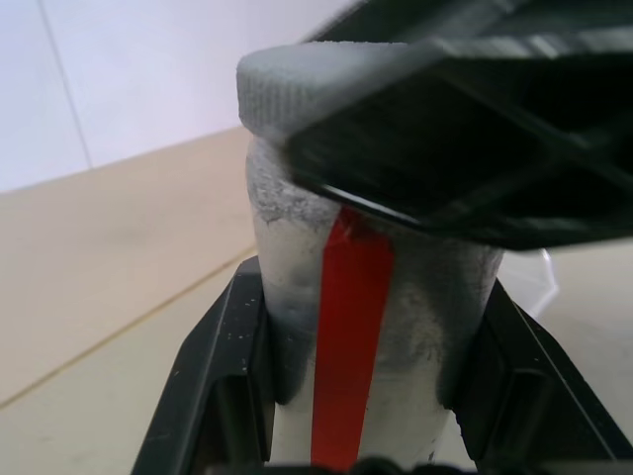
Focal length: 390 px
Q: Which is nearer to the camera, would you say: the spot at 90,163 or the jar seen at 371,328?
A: the jar seen at 371,328
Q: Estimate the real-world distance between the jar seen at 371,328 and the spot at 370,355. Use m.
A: 0.005 m
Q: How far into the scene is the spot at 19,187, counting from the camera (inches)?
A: 18.1 in
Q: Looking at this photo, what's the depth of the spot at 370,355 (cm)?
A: 6.1 cm
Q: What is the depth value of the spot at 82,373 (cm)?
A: 18.7 cm
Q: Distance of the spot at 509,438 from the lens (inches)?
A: 2.5 in
